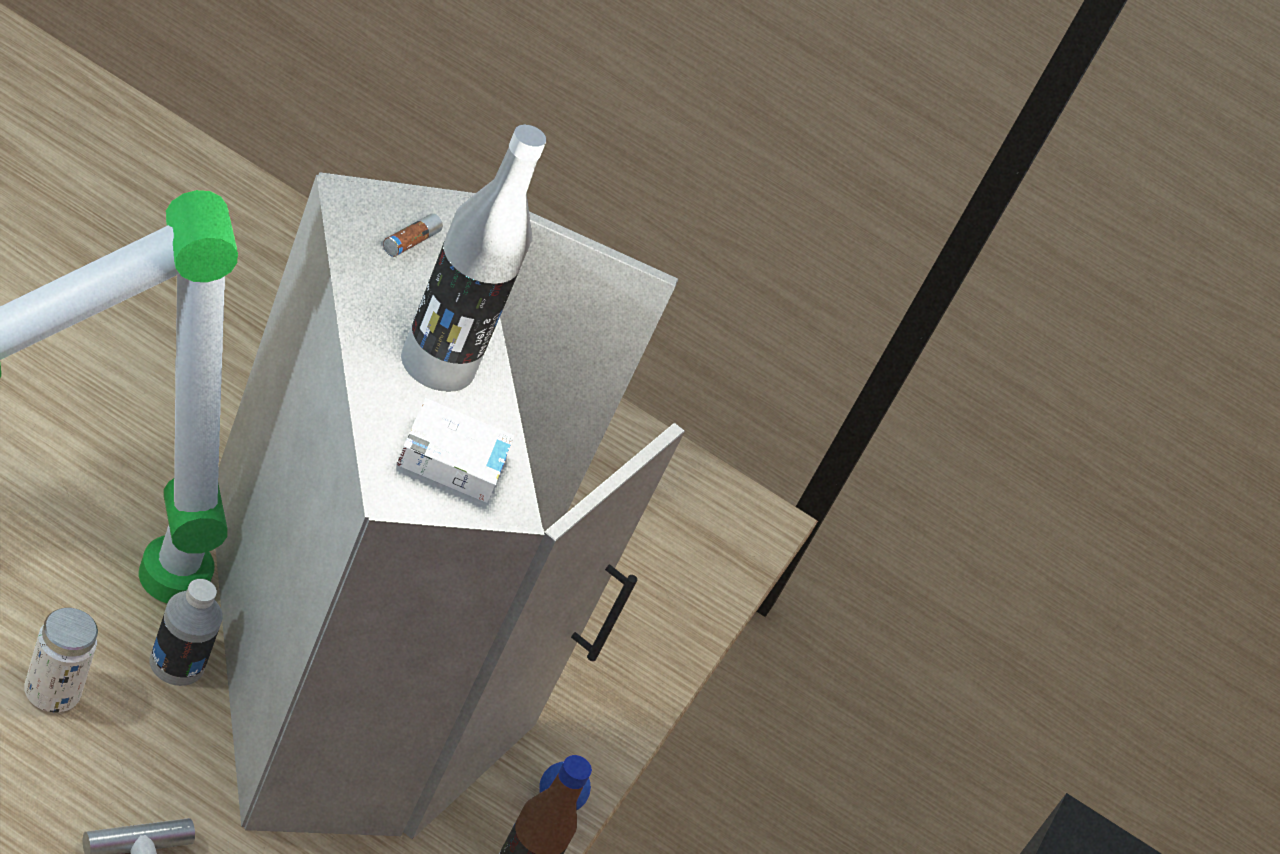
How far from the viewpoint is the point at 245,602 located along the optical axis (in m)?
2.781

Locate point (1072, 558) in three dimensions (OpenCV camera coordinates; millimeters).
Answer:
(813, 247, 4848)

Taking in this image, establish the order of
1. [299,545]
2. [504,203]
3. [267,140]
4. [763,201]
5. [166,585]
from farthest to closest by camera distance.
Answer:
[763,201]
[267,140]
[166,585]
[299,545]
[504,203]

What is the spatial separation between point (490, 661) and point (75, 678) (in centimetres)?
45.7

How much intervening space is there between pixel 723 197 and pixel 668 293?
2.524 m

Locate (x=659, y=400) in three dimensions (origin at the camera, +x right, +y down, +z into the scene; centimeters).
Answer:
(3.6, -4.9, 476.1)

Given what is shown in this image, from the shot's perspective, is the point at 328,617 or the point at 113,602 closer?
the point at 328,617

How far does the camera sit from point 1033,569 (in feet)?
15.715

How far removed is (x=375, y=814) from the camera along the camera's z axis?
2721 mm

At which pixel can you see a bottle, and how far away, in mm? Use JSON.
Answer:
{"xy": [550, 813], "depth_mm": 2632}

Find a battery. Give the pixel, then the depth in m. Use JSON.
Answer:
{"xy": [412, 235], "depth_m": 2.620}

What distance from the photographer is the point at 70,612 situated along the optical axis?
8.771 feet

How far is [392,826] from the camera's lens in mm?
2743

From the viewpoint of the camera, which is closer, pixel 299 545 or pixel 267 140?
pixel 299 545

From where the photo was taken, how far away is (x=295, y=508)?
2.613 m

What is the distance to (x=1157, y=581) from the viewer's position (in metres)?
4.885

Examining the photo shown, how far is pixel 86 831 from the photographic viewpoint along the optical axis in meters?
2.610

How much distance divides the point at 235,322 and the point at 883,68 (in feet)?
9.327

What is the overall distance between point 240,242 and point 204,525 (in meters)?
0.627
